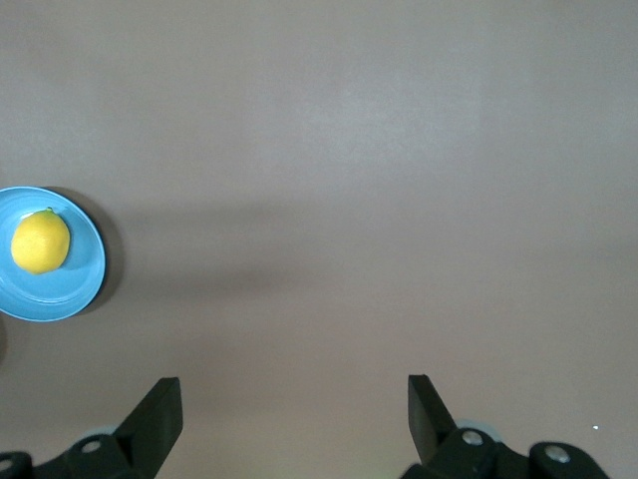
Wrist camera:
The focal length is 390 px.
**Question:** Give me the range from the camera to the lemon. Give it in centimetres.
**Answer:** 50.7cm

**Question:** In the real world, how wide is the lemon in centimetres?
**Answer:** 7.8cm

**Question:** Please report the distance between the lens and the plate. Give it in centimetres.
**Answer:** 56.9cm

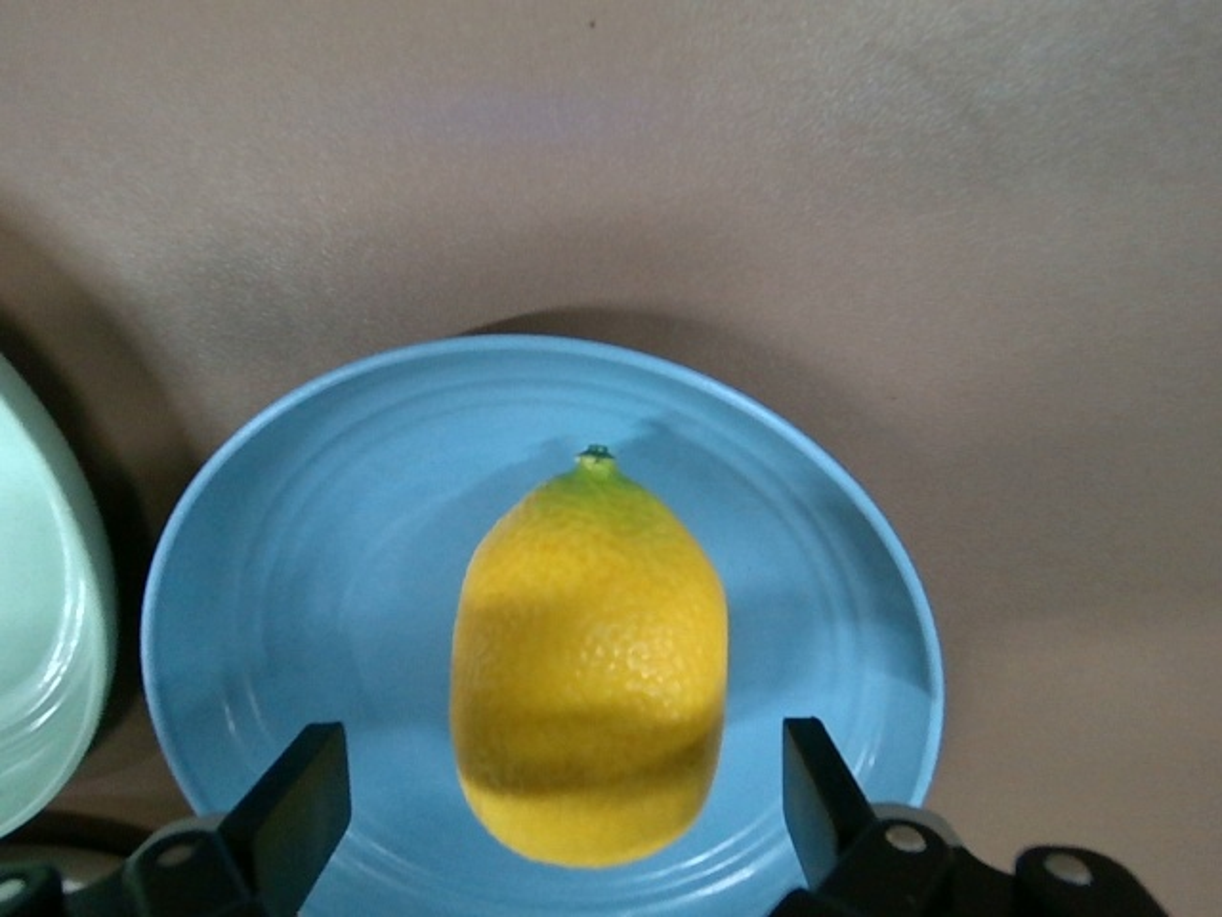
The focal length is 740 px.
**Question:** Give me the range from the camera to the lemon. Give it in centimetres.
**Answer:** 14.0cm

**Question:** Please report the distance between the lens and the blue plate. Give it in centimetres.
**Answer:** 18.5cm

